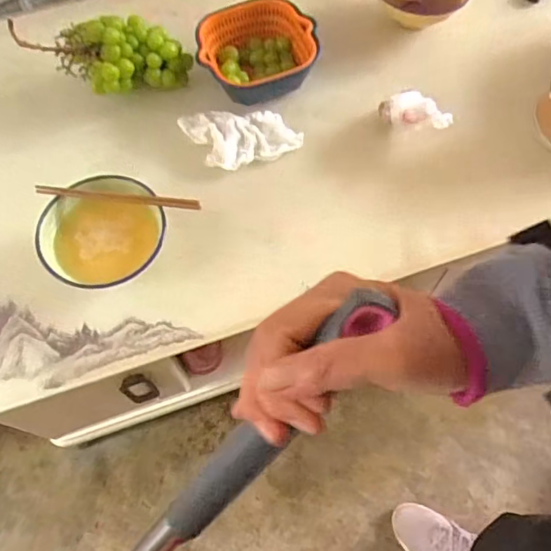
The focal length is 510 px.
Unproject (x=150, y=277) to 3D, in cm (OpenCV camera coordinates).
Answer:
(-18.4, 0.3, 74.9)

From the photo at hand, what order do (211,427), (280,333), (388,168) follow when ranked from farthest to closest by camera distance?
(211,427)
(388,168)
(280,333)

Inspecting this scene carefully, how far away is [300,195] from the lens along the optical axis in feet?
2.613

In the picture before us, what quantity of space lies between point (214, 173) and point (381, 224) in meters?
0.276

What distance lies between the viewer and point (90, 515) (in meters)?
1.040

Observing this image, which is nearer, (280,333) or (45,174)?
(280,333)

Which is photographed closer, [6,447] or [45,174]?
[45,174]

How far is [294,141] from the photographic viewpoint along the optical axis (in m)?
0.834

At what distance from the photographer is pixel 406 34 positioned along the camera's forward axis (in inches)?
36.37

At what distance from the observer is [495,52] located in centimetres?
90.9

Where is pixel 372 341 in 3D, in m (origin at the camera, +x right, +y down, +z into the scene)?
(0.042, 0.028, 0.219)

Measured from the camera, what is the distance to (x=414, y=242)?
0.759 m

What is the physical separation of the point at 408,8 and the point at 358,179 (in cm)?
37.4

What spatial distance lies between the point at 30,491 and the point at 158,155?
0.758 meters

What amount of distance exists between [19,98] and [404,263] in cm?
72.0

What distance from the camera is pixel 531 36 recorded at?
3.092 ft

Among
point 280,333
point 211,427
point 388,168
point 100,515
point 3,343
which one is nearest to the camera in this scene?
point 280,333

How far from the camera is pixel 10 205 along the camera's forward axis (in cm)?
79.8

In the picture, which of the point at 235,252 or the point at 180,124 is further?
the point at 180,124

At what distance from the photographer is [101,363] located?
0.691m

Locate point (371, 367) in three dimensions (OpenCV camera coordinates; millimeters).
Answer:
(41, 39, 217)

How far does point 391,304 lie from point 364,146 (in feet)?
2.087

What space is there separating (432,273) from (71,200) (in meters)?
0.529
